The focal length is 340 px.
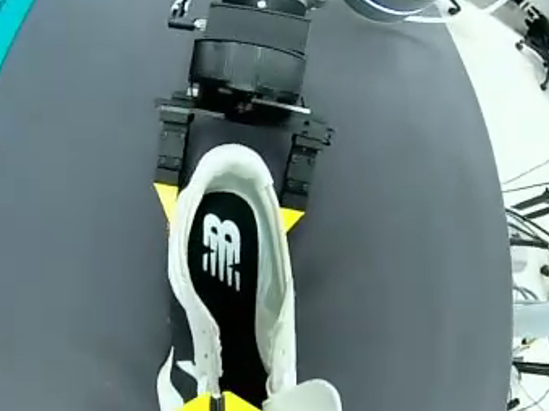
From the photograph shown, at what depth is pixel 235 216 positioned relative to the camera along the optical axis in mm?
275

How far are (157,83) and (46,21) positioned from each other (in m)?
0.219

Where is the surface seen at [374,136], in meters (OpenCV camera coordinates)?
(0.118, -0.082, 0.384)

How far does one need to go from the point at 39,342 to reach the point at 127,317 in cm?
9.1

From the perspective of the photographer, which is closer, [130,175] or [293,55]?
[293,55]

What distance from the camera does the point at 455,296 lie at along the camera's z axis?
0.349 meters

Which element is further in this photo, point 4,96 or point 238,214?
point 4,96

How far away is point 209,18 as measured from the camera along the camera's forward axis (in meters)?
0.203

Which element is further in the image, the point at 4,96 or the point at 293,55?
the point at 4,96

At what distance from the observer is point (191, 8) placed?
393 mm

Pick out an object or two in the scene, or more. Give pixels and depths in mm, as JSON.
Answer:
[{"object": "shoe", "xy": [225, 271], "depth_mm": 263}]

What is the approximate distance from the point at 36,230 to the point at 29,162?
0.252 feet

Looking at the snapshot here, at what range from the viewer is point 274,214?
0.789 feet

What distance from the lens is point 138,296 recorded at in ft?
0.900

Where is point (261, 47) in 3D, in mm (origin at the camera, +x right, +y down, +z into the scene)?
(-4, -85, 170)

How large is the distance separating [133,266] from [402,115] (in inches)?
14.08

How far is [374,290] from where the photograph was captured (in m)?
0.327

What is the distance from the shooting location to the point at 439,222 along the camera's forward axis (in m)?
0.371
